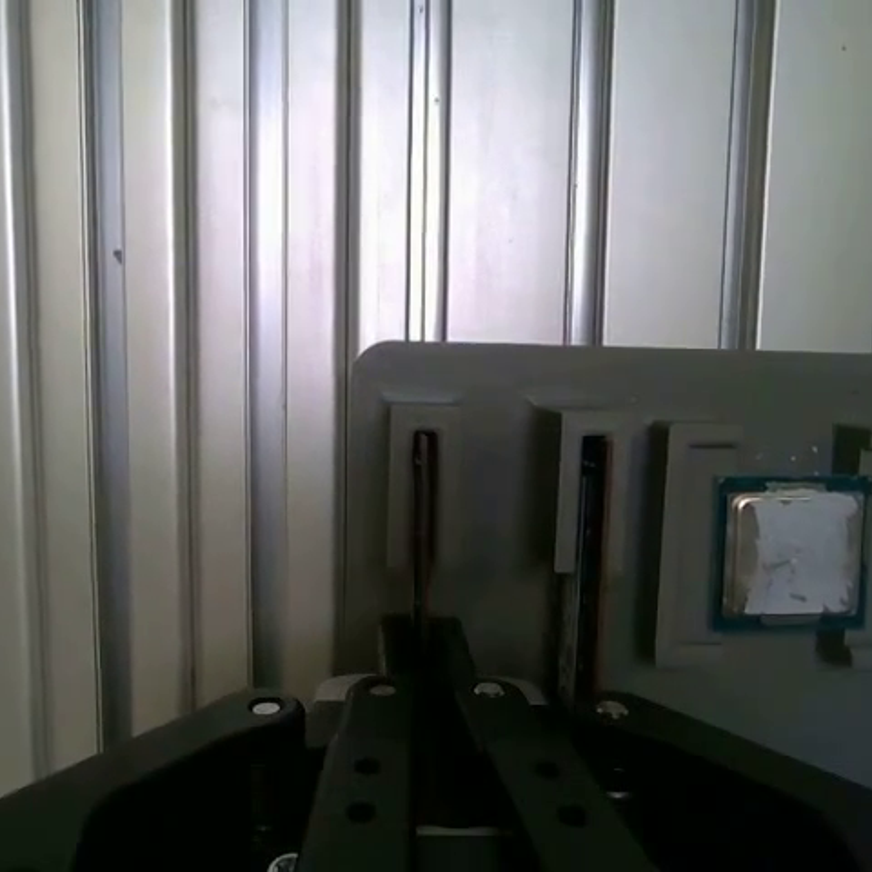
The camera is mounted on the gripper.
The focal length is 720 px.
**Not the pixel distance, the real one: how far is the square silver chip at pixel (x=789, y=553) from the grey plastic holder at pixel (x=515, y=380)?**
I'd say 7.4 centimetres.

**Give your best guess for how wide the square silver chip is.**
Looks like 3.2 centimetres.

